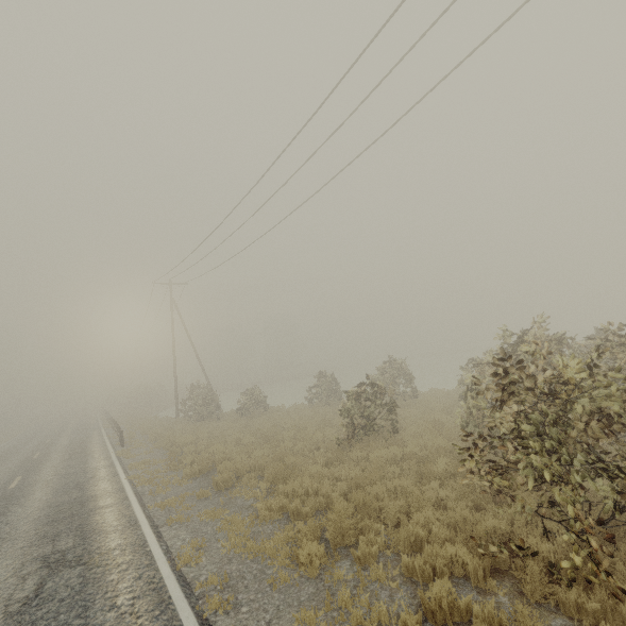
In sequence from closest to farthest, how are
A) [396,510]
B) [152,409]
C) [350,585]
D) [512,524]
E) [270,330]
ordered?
[350,585], [512,524], [396,510], [152,409], [270,330]

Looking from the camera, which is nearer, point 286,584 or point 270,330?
point 286,584

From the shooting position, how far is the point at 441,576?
4.96 metres

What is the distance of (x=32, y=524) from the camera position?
8.82m

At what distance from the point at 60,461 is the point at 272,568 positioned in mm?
16687

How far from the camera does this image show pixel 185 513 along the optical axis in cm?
872

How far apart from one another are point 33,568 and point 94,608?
2.65 metres

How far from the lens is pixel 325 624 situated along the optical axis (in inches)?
172

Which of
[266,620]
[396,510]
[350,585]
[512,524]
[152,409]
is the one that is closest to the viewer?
[266,620]

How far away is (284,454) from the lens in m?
11.5

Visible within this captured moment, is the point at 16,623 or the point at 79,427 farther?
the point at 79,427

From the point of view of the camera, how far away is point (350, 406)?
490 inches

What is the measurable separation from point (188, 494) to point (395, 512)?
251 inches

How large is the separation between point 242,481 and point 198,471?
238cm

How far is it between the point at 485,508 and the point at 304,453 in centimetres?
691

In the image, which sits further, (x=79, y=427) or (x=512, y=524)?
(x=79, y=427)

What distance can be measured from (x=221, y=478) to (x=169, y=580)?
4.64m

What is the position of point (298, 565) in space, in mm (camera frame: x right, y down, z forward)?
(-262, 4478, 5775)

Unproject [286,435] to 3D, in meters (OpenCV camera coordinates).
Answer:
(-1.17, 5.50, 14.70)

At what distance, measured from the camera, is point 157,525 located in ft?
26.7

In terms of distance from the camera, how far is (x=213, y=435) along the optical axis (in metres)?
17.8

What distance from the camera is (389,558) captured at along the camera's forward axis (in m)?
5.63
